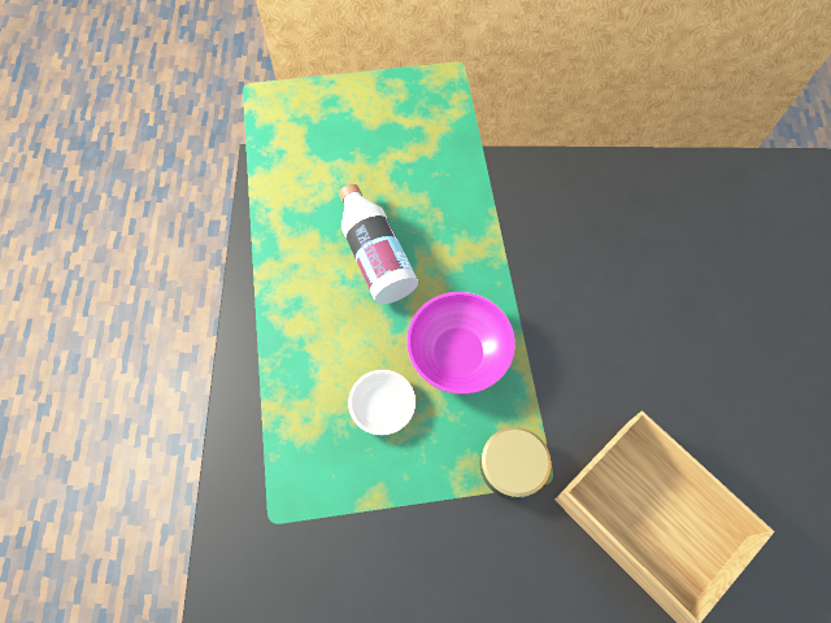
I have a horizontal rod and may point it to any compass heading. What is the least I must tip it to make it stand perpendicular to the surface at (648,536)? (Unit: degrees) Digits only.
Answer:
90
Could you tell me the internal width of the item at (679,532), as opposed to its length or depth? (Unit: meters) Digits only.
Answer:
0.14
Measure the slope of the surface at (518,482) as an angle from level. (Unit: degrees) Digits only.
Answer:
0
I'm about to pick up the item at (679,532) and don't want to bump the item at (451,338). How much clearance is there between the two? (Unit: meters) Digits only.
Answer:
0.15
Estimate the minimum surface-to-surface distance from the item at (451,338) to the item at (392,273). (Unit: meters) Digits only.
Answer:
0.03
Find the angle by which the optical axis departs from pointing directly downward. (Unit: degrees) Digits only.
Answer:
23
